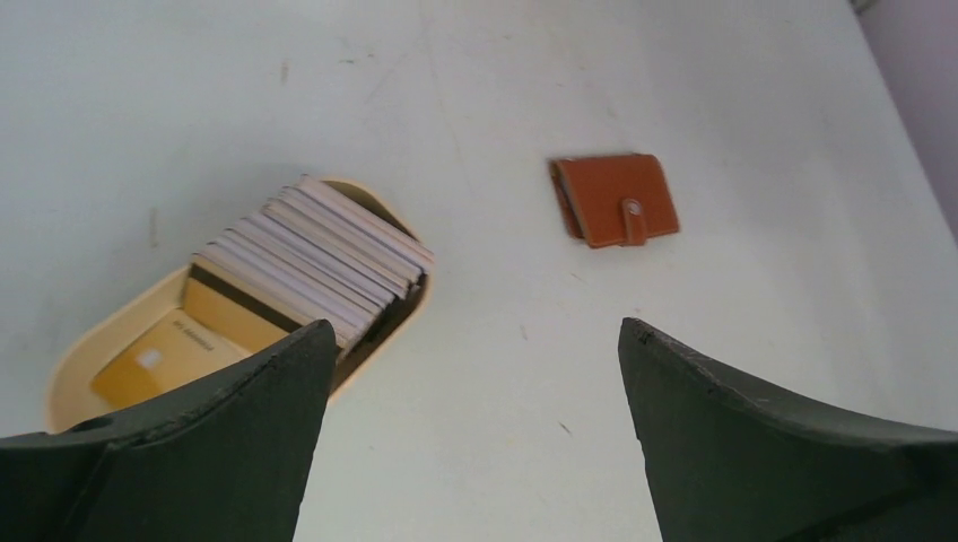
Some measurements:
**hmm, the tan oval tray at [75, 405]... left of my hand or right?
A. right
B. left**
B.

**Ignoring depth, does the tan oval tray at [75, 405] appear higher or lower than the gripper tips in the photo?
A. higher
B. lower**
B.

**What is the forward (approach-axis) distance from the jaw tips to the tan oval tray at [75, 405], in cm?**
1.4 cm

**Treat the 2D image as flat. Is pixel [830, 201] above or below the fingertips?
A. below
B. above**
B.

